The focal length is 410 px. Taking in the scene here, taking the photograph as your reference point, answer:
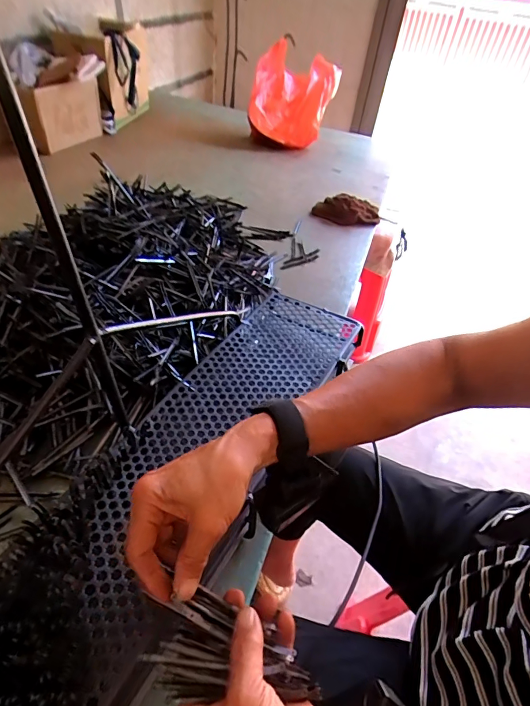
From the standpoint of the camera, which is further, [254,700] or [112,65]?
[112,65]

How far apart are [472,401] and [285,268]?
1.646ft

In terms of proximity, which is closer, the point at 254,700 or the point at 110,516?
the point at 254,700

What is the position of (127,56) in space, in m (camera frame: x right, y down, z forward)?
(-0.363, -0.782, 1.081)

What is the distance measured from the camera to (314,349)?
1.741 ft

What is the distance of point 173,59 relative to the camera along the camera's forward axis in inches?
57.04

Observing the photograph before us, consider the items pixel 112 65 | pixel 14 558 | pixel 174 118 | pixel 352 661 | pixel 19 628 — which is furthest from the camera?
pixel 174 118

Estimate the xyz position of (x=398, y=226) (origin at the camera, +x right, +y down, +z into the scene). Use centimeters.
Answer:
(39.0, -37.1, 119.9)

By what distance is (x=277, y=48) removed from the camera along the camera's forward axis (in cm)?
106.5

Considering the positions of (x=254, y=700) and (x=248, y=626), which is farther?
(x=248, y=626)

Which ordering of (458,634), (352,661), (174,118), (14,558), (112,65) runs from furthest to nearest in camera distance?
(174,118)
(112,65)
(352,661)
(458,634)
(14,558)

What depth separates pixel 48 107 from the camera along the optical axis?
982 millimetres

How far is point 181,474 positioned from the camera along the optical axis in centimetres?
28.4

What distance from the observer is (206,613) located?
0.295 m

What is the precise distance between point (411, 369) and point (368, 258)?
896 mm

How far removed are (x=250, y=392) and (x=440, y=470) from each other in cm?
93.6

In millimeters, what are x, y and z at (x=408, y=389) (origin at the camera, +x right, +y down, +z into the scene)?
(122, 31, 347)

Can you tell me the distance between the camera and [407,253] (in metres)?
1.268

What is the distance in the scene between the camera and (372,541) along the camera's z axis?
0.534 meters

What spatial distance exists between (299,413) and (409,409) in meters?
0.102

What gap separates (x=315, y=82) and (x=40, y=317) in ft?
3.328

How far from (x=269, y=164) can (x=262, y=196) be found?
0.123 m

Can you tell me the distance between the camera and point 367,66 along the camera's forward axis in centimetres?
103.0
